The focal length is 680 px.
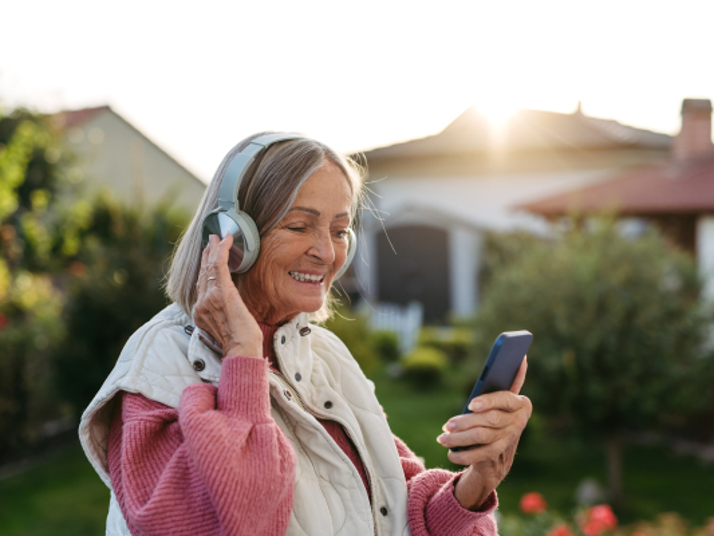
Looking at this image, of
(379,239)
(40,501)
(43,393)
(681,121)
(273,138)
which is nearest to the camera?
(273,138)

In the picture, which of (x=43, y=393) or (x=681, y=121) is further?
(x=681, y=121)

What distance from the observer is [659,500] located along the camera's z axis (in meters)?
6.43

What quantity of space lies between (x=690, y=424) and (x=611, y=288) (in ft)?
11.2

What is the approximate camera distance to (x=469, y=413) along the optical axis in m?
1.48

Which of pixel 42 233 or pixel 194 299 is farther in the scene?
pixel 42 233

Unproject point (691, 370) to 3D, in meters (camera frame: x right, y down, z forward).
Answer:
(3.09, 0.95, 6.30)

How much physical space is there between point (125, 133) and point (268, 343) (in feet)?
66.7

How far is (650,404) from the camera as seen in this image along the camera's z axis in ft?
19.9

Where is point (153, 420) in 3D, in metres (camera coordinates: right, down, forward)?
(-0.39, 0.29, 1.30)

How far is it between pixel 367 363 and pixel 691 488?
3631 mm

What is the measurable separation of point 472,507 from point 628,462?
671 centimetres

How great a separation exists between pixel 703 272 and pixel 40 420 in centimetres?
696

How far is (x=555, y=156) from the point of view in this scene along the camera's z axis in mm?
16329

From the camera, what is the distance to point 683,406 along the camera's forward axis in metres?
6.34

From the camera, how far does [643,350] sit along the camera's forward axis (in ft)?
19.9

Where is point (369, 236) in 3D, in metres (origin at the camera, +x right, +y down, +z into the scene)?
(0.29, -0.76, 16.33)

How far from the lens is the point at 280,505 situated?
4.19 feet

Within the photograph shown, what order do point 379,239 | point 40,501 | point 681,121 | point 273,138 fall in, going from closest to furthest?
point 273,138 → point 40,501 → point 681,121 → point 379,239

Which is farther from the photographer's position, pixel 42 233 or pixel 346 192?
pixel 42 233

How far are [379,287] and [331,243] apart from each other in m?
15.1

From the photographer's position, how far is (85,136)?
1996 cm

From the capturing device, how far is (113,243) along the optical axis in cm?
697
